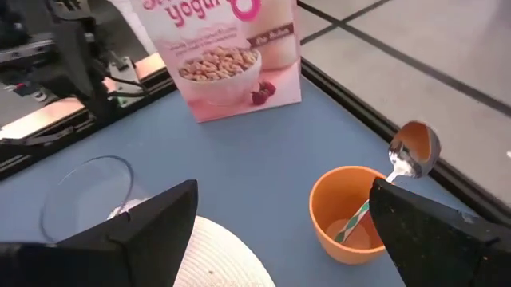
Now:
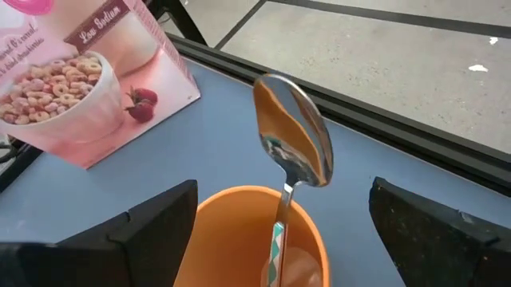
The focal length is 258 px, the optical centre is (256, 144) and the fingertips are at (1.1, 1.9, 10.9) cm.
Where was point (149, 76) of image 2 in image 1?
[279, 76]
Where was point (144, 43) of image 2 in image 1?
[289, 55]
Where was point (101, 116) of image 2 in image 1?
[234, 91]
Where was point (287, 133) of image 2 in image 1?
[420, 149]
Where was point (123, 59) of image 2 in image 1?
[270, 60]
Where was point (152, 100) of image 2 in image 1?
[271, 92]
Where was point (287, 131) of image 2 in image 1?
[420, 148]
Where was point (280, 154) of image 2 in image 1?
[402, 155]
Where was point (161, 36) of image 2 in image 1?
[299, 55]
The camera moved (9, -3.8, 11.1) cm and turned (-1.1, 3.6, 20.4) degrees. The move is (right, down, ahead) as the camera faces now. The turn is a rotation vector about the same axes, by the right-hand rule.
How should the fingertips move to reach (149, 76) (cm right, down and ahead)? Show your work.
In image 1: (279, 76)
Lens distortion: small
Corrected for the turn = (279, 76) rotated by (1.1, -3.6, -20.4) degrees = (237, 70)
Disparity in x = 237 - 149 = 88 px
Pixels from centre = 237 - 256 = -19 px
Depth = (focal length * move right - pixels from centre * move ahead) / disparity = (258 * 9 - (-19) * 11.1) / 88 = (2322 - (-210.9)) / 88 = 2532.9 / 88 = 28.8 cm
Right of the camera = (x - centre x) * depth / focal length = (149 - 256) * 28.8 / 258 = -11.9 cm
Down from the camera = (y - centre y) * depth / focal length = (76 - 144) * 28.8 / 258 = -7.6 cm
From the fingertips = (right, down, depth) - fingertips = (-11.9, -7.6, 28.8) - (1.1, 1.9, 10.9) = (-13.0, -9.5, 17.9) cm
Would the fingertips close on that exact spot? no
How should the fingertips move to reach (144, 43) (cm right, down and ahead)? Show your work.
In image 1: (289, 55)
Lens distortion: small
Corrected for the turn = (289, 55) rotated by (1.1, -3.6, -20.4) degrees = (239, 47)
Disparity in x = 239 - 144 = 95 px
Pixels from centre = 239 - 256 = -17 px
Depth = (focal length * move right - pixels from centre * move ahead) / disparity = (258 * 9 - (-17) * 11.1) / 95 = (2322 - (-188.7)) / 95 = 2510.7 / 95 = 26.4 cm
Right of the camera = (x - centre x) * depth / focal length = (144 - 256) * 26.4 / 258 = -11.5 cm
Down from the camera = (y - centre y) * depth / focal length = (43 - 144) * 26.4 / 258 = -10.3 cm
From the fingertips = (right, down, depth) - fingertips = (-11.5, -10.3, 26.4) - (1.1, 1.9, 10.9) = (-12.6, -12.2, 15.5) cm
Would the fingertips close on that exact spot? no
